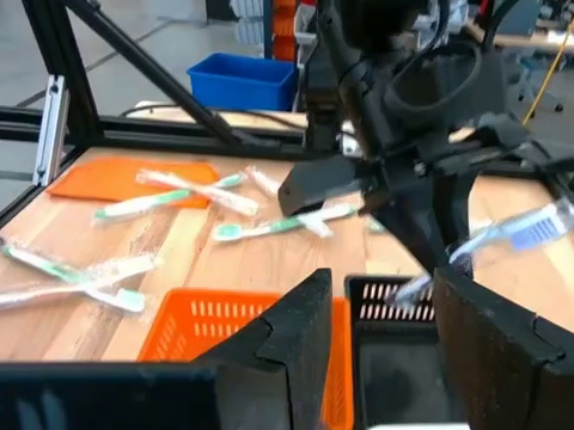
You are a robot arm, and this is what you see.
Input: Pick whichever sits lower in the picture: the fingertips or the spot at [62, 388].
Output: The spot at [62, 388].
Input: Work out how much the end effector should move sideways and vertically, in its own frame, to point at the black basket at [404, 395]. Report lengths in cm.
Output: right: 4.0, down: 19.9
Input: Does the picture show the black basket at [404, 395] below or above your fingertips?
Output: Below.
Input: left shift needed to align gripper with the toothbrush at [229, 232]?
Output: Yes.
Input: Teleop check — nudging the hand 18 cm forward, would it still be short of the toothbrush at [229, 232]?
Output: Yes.
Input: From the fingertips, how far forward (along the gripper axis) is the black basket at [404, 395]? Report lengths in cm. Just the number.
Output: 15.4
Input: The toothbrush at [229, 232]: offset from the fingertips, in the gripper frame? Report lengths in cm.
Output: left: 14.8, down: 12.3, forward: 32.8
